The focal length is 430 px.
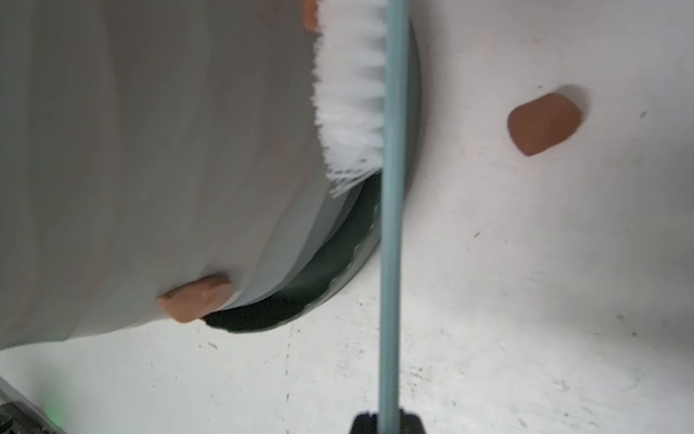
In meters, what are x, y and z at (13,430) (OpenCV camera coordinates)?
(-0.306, 0.182, 0.428)

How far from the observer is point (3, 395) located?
18.69 inches

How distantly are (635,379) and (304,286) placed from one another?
5.21 inches

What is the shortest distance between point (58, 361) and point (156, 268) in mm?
346

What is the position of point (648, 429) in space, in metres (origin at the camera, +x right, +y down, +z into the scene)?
(0.102, 0.066, 0.143)

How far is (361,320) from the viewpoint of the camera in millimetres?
214

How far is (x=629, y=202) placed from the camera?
0.147m

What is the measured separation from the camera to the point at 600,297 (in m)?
0.152

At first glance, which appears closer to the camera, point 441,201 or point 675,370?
point 675,370

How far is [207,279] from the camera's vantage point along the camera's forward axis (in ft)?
0.513

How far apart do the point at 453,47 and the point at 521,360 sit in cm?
12.7

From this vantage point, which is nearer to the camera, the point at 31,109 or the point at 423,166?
the point at 31,109

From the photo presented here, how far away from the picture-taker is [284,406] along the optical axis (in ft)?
0.794

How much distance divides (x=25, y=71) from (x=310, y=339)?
0.172m

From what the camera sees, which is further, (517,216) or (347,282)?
(347,282)

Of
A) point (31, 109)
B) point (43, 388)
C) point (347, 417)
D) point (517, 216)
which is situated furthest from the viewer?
point (43, 388)

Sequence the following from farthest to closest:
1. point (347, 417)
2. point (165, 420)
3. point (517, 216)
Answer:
point (165, 420) > point (347, 417) > point (517, 216)

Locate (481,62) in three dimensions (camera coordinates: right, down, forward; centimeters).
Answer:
(5.9, -6.3, 18.0)

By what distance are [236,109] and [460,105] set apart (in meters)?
0.101

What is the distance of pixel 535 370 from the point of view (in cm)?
16.5

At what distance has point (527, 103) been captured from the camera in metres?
0.166

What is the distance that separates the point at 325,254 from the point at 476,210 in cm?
6.9

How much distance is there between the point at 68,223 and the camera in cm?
11.1
